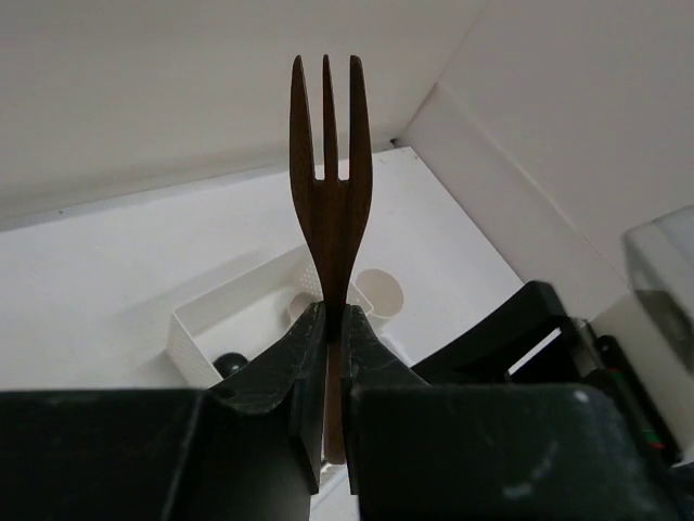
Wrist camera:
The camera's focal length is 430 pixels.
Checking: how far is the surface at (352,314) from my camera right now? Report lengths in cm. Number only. 13.0
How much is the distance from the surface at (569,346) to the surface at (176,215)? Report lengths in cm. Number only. 54.4
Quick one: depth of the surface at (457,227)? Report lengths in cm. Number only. 84.2
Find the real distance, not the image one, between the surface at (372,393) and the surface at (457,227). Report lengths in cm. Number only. 84.0
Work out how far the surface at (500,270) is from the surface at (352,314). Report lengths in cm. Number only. 75.4
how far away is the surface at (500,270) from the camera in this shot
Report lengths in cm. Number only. 82.5
